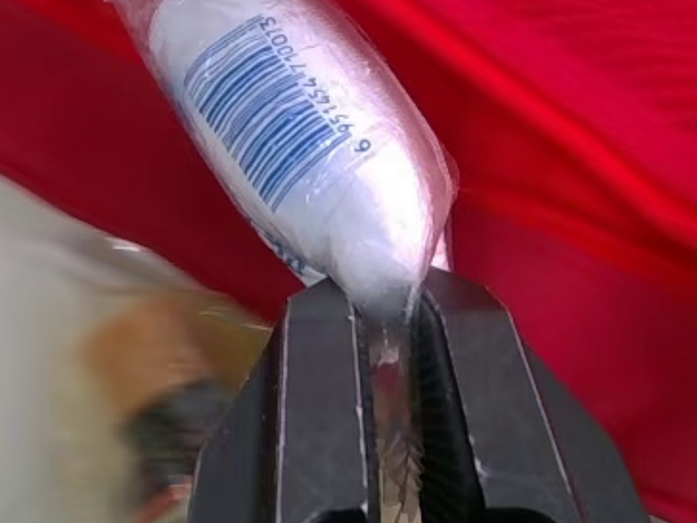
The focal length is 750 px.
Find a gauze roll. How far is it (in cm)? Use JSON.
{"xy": [318, 144], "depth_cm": 9.4}
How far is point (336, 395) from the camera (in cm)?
6.7
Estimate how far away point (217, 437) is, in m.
0.07
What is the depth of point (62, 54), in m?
0.13
